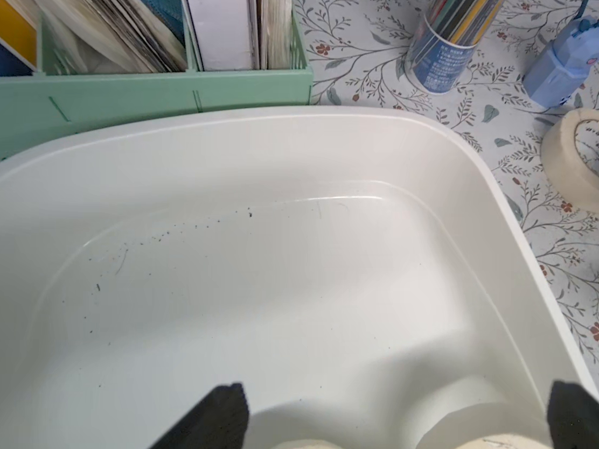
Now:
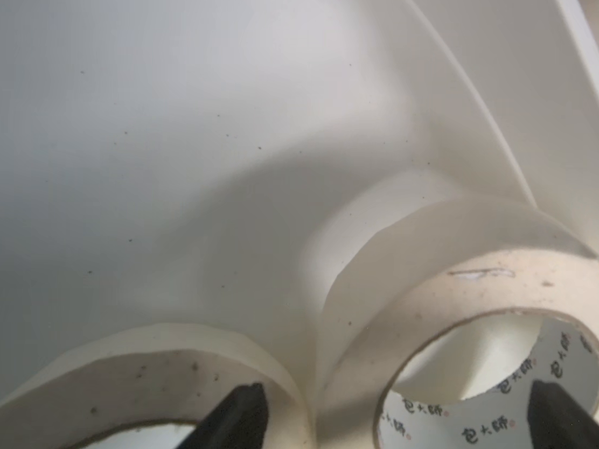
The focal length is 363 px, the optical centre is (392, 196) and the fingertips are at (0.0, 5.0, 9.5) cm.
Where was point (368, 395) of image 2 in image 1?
out of view
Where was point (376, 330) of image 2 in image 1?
out of view
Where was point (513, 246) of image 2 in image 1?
[516, 433]
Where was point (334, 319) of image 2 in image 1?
out of view
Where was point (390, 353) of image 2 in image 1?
out of view
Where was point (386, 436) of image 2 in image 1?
out of view
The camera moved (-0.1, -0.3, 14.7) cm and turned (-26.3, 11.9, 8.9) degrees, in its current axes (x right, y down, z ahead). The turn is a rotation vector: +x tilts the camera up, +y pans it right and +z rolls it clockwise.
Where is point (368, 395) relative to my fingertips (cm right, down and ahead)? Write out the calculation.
In image 1: out of view, so can't triangulate
Depth by eye ~ 10.4 cm
Right of the camera ~ -0.7 cm
Down from the camera ~ 5.3 cm
Offset = (right, down, depth) - fingertips = (-0.7, 5.3, 10.4) - (0.0, 5.0, 9.5) = (-0.7, 0.3, 0.9) cm
Between the fingers? maybe
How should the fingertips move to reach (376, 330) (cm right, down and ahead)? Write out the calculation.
In image 1: out of view, so can't triangulate
Depth by eye ~ 9.7 cm
Right of the camera ~ -0.4 cm
Down from the camera ~ 3.4 cm
Offset = (right, down, depth) - fingertips = (-0.4, 3.4, 9.7) - (0.0, 5.0, 9.5) = (-0.4, -1.6, 0.2) cm
Between the fingers? maybe
